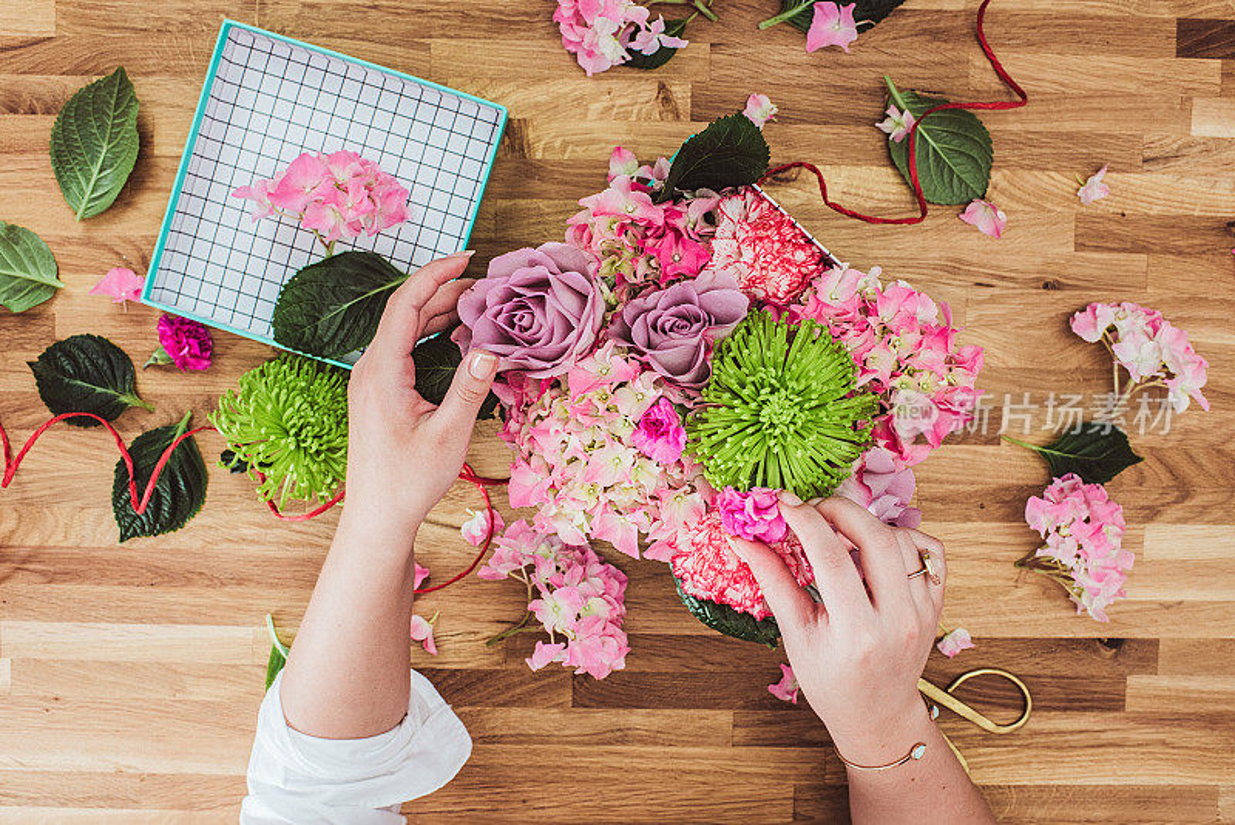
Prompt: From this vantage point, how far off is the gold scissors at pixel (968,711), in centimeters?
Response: 73.1

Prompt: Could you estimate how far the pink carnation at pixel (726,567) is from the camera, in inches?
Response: 21.5

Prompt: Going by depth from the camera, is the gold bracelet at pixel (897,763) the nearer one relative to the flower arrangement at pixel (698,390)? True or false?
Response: False.

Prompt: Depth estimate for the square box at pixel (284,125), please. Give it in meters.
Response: 0.660

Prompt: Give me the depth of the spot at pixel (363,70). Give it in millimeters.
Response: 660

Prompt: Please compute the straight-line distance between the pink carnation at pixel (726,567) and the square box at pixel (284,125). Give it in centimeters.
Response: 41.7

